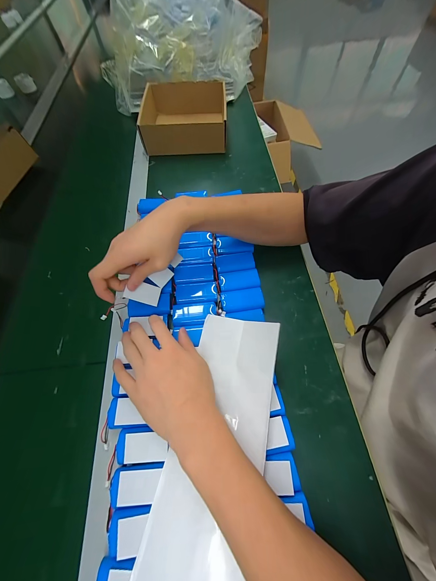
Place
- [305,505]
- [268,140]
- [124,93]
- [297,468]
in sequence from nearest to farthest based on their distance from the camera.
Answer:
[305,505]
[297,468]
[124,93]
[268,140]

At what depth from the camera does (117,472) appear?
25.7cm

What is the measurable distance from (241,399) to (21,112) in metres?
1.232

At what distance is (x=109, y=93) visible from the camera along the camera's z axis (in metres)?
0.654

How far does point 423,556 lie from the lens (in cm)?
31.1

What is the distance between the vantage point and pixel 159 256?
0.961ft

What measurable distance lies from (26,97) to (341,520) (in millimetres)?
1342

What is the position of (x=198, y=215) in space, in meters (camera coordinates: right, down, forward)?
(-0.026, -0.101, 0.301)

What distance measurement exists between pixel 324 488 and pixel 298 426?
0.063 meters

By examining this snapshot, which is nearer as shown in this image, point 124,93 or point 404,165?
point 404,165

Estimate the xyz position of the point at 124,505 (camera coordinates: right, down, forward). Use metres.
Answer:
(-0.101, 0.233, 0.242)

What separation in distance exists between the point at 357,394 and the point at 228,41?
2.879 ft

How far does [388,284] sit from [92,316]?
18.02 inches

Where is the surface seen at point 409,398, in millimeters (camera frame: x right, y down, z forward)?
(219, 124, 255)

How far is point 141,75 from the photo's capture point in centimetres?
58.7

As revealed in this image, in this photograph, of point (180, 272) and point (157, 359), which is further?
point (180, 272)

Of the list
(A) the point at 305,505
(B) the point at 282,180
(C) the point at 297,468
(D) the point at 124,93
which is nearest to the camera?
(A) the point at 305,505

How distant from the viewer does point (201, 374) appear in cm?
26.0

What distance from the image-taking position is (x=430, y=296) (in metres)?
0.231

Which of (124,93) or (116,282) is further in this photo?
(124,93)

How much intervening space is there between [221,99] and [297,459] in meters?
0.840

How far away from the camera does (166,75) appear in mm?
560

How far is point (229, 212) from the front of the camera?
0.319m
